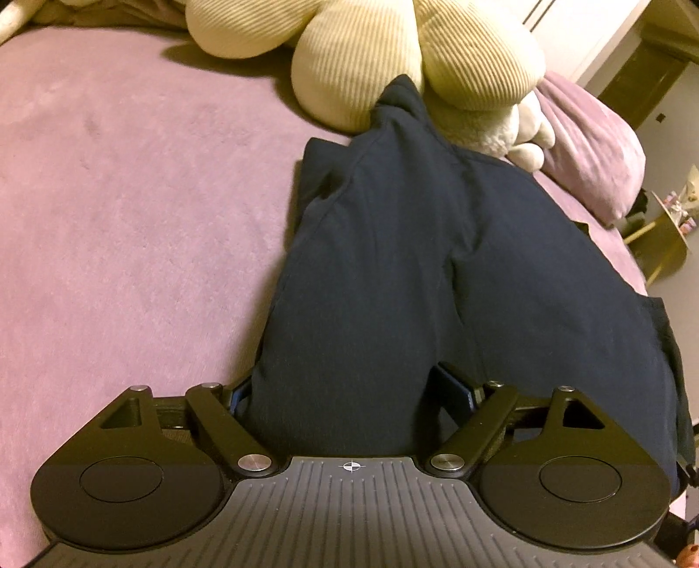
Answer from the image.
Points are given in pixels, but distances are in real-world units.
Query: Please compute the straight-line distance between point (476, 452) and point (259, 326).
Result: 12.8 centimetres
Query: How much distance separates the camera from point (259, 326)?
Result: 16.5 centimetres
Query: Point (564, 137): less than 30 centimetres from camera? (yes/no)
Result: no
